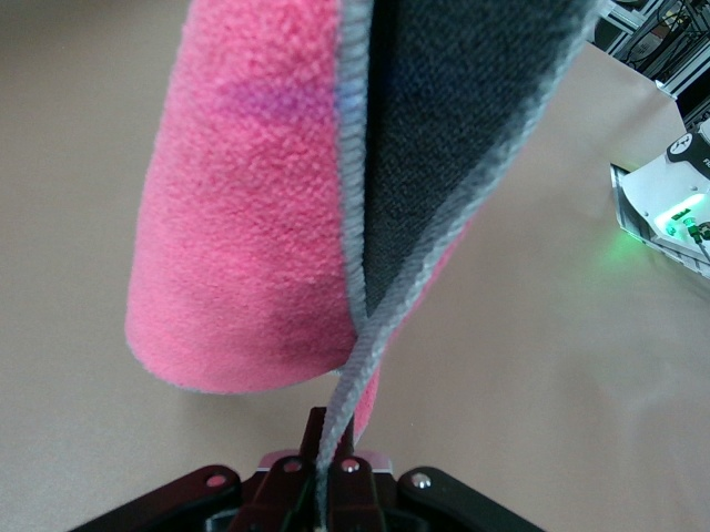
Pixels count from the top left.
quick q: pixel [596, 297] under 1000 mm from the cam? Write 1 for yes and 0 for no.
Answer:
1
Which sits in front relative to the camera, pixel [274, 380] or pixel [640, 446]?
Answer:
pixel [274, 380]
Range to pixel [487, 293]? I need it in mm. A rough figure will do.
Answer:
approx. 512 mm
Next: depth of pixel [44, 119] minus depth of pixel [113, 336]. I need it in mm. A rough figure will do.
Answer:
approx. 80 mm
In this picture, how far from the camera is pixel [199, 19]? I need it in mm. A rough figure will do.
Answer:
approx. 90 mm
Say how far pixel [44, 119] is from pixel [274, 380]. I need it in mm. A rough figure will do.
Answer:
approx. 412 mm
